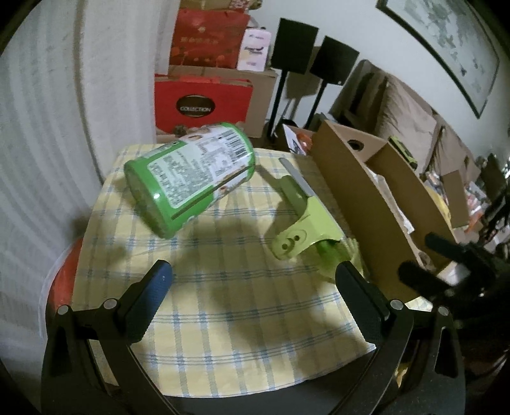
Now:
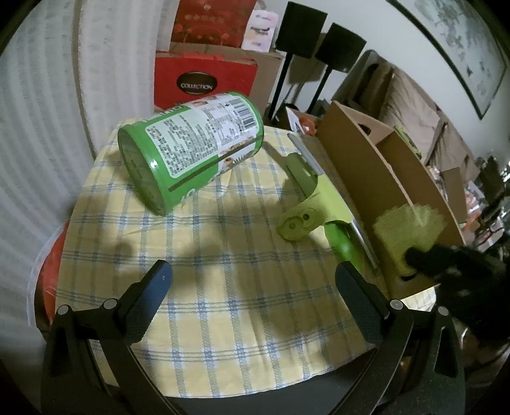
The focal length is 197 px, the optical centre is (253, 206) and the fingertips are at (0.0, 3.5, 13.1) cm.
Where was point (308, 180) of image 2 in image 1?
[299, 201]
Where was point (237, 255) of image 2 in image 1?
[233, 272]
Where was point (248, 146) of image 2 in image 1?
[241, 174]
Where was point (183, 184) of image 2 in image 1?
[183, 212]
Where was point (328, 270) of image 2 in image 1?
[318, 285]
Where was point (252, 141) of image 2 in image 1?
[245, 169]
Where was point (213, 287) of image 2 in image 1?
[212, 300]
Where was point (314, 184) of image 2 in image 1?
[304, 206]
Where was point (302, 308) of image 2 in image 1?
[292, 319]
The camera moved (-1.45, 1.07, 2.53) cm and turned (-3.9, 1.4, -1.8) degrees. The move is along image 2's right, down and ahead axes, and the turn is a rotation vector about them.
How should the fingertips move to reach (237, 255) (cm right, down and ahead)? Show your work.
Match in image 1: (233, 272)
Lens distortion: too large to triangulate
Depth by eye ≈ 20.1 cm
Right of the camera = (x − centre x) × depth / focal length = (237 − 253) × 20.1 / 197 = -1.6 cm
Down from the camera = (y − centre y) × depth / focal length = (255 − 206) × 20.1 / 197 = 5.0 cm
Offset = (right, down, depth) − fingertips = (-1.6, 5.0, 20.1) − (0.0, 3.5, 13.1) = (-1.6, 1.5, 7.0) cm
Between the fingers? no
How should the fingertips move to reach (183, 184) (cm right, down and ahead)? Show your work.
Match in image 1: (183, 212)
Lens distortion: too large to triangulate
Depth by eye ≈ 16.6 cm
Right of the camera ≈ -6.2 cm
Down from the camera ≈ -2.0 cm
Offset = (right, down, depth) − fingertips = (-6.2, -2.0, 16.6) − (0.0, 3.5, 13.1) = (-6.2, -5.5, 3.5) cm
Between the fingers? no
